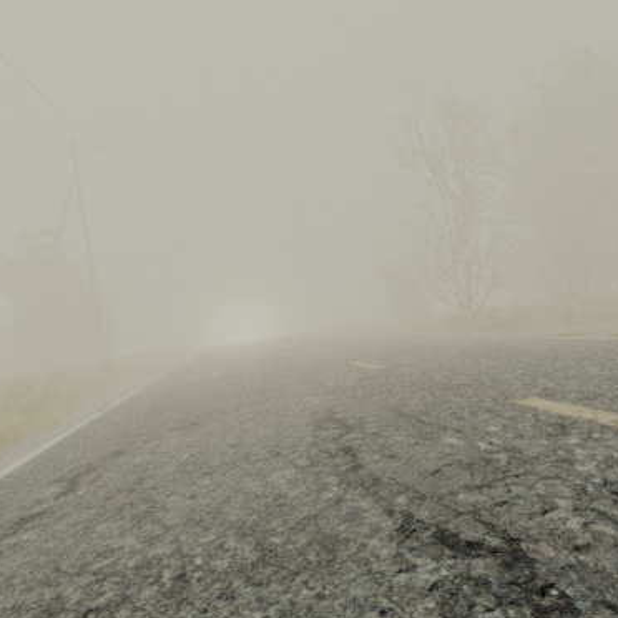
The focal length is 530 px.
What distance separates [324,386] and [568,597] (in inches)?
187

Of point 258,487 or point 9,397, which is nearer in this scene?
point 258,487

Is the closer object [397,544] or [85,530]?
[397,544]

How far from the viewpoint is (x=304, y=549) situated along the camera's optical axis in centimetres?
186

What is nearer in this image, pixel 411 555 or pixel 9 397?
pixel 411 555

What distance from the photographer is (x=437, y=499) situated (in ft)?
6.67

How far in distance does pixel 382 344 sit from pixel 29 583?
10.4 metres

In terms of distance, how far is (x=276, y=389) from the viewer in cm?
643

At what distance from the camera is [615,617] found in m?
1.15

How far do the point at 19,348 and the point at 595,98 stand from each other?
34568 mm

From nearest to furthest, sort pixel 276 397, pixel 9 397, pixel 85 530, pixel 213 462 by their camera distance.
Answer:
pixel 85 530 → pixel 213 462 → pixel 276 397 → pixel 9 397

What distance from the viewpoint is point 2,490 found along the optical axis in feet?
12.9

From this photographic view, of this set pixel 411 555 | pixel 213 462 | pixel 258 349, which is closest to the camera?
pixel 411 555

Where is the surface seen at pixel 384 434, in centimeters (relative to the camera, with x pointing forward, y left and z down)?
(322, -47, 73)

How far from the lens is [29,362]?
28.7m

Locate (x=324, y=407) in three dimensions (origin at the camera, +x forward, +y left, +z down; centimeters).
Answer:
(455, -16, 80)

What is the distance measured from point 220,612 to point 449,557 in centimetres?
65

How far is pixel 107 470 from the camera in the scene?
379 centimetres

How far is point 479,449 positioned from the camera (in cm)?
256

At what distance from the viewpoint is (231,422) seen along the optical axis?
15.4 ft

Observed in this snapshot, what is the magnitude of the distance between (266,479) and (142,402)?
5.70m
